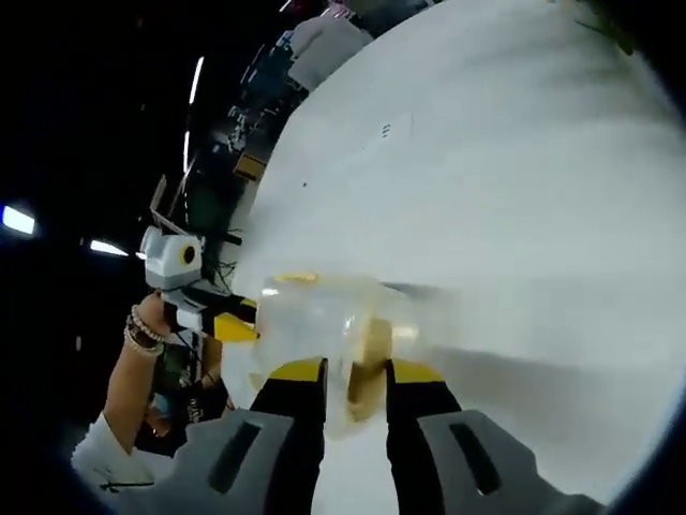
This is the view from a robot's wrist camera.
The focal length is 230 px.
Estimate depth: the spot at pixel (513, 417). Give it in inches. The spot at pixel (513, 417) lies at roughly 3.7 in from the camera.
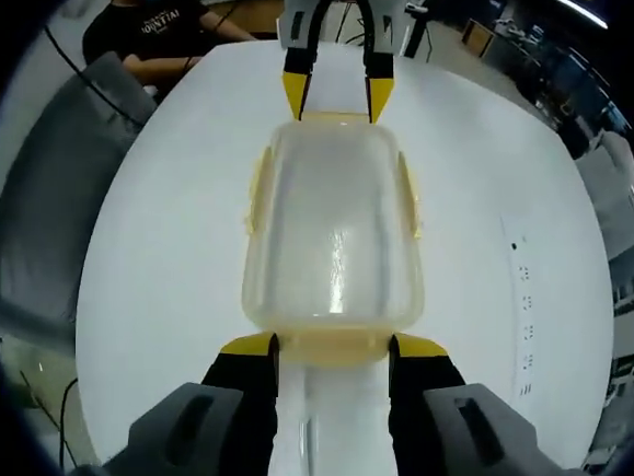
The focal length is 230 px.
Estimate depth: the spot at pixel (172, 300). Give it in inches. The spot at pixel (172, 300) lies at roughly 7.5 in from the camera.
